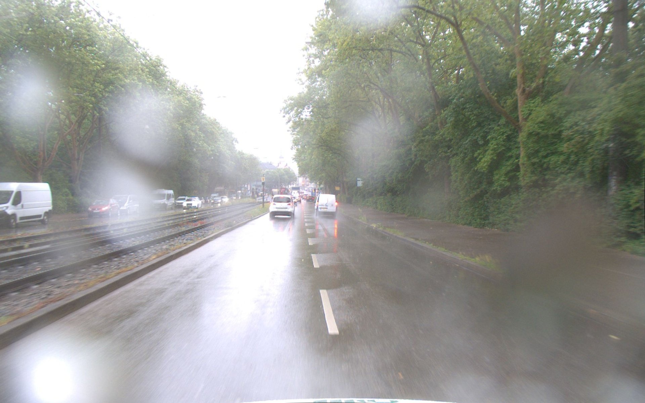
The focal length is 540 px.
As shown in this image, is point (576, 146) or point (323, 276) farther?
point (576, 146)

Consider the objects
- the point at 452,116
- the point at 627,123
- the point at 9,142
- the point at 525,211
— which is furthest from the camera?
the point at 9,142

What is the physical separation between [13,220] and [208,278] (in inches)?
936

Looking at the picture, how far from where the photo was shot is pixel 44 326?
20.3 feet

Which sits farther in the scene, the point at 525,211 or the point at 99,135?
the point at 99,135

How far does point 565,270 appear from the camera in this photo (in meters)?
10.7

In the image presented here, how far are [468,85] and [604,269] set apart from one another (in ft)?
46.5

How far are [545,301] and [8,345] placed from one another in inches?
290

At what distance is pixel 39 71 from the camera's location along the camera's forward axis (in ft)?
127

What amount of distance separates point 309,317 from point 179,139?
73.0m

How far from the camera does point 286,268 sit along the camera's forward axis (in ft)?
38.5

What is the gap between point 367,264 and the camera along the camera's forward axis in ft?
42.7

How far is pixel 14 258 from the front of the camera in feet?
40.8

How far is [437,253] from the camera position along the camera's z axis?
51.3ft

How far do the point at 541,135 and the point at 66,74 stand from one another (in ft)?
152

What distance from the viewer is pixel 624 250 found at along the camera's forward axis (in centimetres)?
1372

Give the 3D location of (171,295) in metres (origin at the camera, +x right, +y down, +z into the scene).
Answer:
(-2.44, 1.45, 8.47)

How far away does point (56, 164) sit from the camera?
2255 inches

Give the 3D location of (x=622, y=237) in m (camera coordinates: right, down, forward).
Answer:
(7.71, 0.99, 14.19)

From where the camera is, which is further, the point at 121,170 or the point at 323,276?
the point at 121,170

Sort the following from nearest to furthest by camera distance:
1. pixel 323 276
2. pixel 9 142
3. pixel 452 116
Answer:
pixel 323 276, pixel 452 116, pixel 9 142

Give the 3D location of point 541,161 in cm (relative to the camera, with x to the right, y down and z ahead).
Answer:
(708, -118, 1800)

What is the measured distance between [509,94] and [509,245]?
372 inches
